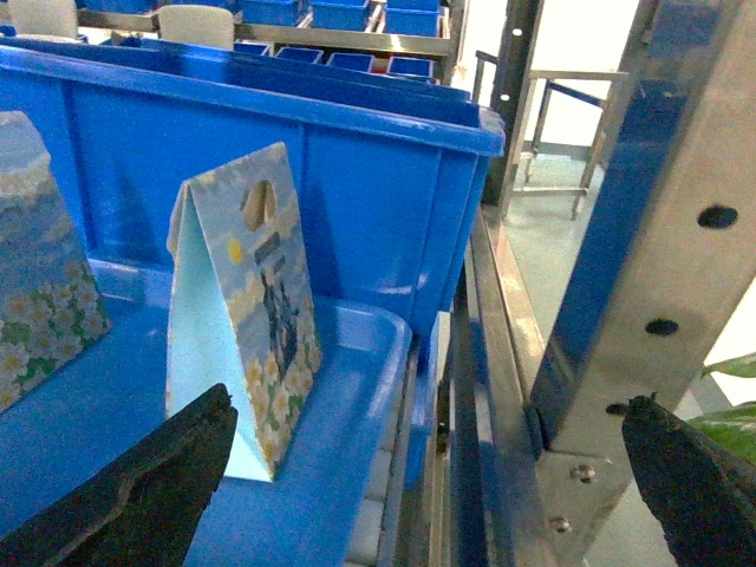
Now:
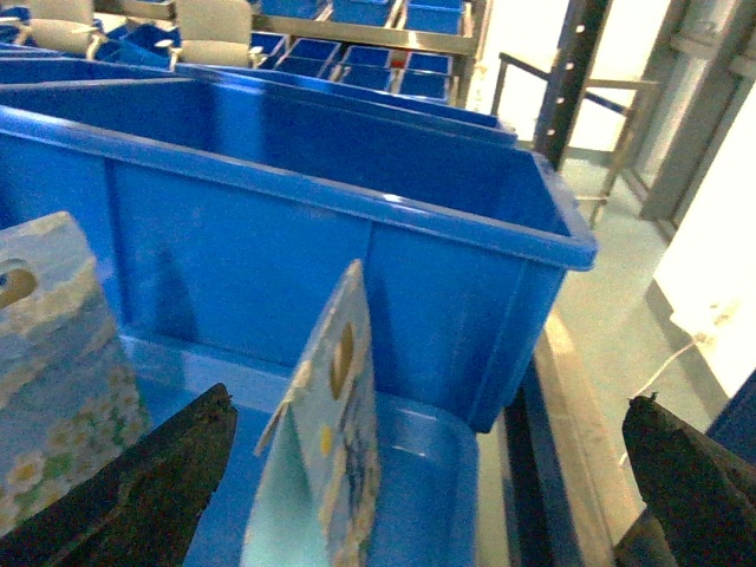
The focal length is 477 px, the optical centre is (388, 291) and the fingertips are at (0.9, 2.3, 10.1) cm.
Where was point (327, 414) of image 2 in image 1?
[236, 232]
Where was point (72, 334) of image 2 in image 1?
[29, 220]
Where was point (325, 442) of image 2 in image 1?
[233, 252]
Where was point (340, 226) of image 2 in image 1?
[276, 132]
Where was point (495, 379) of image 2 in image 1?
[427, 273]
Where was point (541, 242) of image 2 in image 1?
[451, 131]
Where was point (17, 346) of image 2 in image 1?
out of view
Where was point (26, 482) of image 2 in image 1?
out of view
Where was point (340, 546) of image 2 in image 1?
[257, 360]
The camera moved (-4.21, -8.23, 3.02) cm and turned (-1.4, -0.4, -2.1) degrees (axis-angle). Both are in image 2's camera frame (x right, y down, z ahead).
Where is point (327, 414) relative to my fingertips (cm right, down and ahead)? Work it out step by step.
In image 1: (236, 232)
Lens distortion: small
With the camera's turn undone = (236, 232) rotated by (1.4, 0.4, 2.1) degrees = (242, 215)
Shift in y = 215 - 414 = -199 px
Pixels from centre = 215 - 291 = -76 px
Depth = (focal length · move down - pixels from centre · move ahead) / shift = (477 · (-8.23) - (-76) · 3.02) / (-199) = (-3925.71 - (-229.52)) / (-199) = -3696.19 / (-199) = 18.6 cm
Right of the camera = (x - centre x) · depth / focal length = (327 - 388) · 18.6 / 477 = -2.4 cm
Down from the camera = (y - centre y) · depth / focal length = (414 - 291) · 18.6 / 477 = 4.8 cm
Offset = (right, down, depth) - fingertips = (-2.4, 4.8, 18.6) - (0.9, 2.3, 10.1) = (-3.3, 2.5, 8.5) cm
Between the fingers? no
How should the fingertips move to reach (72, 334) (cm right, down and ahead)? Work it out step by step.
In image 1: (29, 220)
Lens distortion: small
With the camera's turn undone = (29, 220) rotated by (1.4, 0.4, 2.1) degrees = (36, 195)
Shift in y = 195 - 334 = -139 px
Pixels from centre = 195 - 291 = -96 px
Depth = (focal length · move down - pixels from centre · move ahead) / shift = (477 · (-8.23) - (-96) · 3.02) / (-139) = (-3925.71 - (-289.92)) / (-139) = -3635.79 / (-139) = 26.2 cm
Right of the camera = (x - centre x) · depth / focal length = (72 - 388) · 26.2 / 477 = -17.4 cm
Down from the camera = (y - centre y) · depth / focal length = (334 - 291) · 26.2 / 477 = 2.4 cm
Offset = (right, down, depth) - fingertips = (-17.4, 2.4, 26.2) - (0.9, 2.3, 10.1) = (-18.3, 0.1, 16.1) cm
Between the fingers? no
